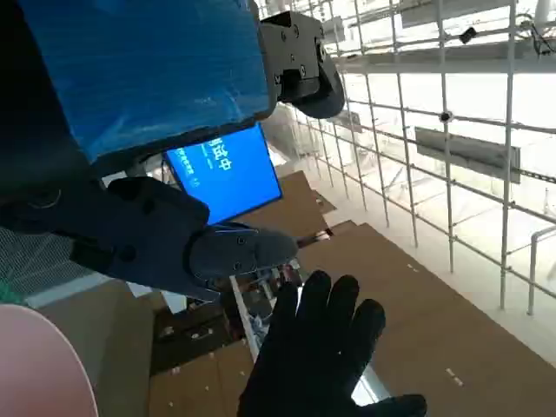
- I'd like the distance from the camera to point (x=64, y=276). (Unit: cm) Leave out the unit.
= 135.5
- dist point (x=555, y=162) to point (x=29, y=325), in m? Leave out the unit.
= 3.133
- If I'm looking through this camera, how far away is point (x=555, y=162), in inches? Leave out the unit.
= 96.2
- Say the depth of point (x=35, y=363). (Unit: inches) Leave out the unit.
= 12.2
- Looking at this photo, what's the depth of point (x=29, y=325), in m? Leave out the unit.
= 0.302
